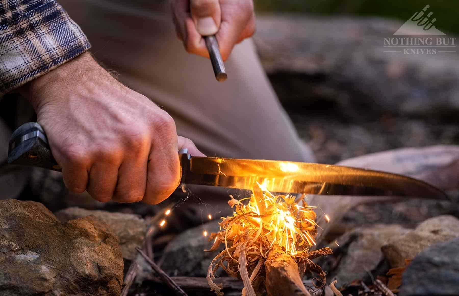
The bowie knife at column 249, row 170 is at a depth of 17in.
The maximum extent of the bowie knife at column 249, row 170 is roughly 13in.
Along the camera's viewing axis, the gray rock at column 117, row 223 is 19in out.
